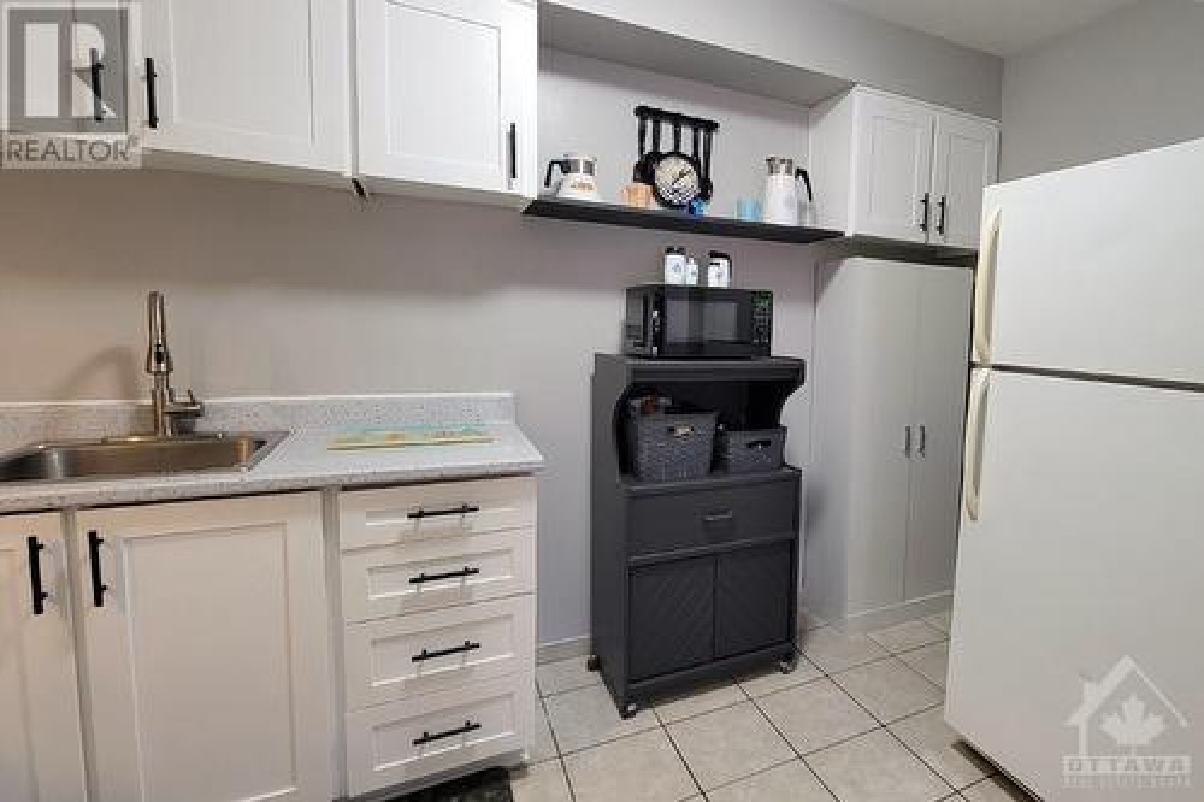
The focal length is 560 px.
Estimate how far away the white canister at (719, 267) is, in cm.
203.1
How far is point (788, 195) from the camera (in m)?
2.127
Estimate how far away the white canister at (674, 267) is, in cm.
195.6
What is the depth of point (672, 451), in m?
1.858
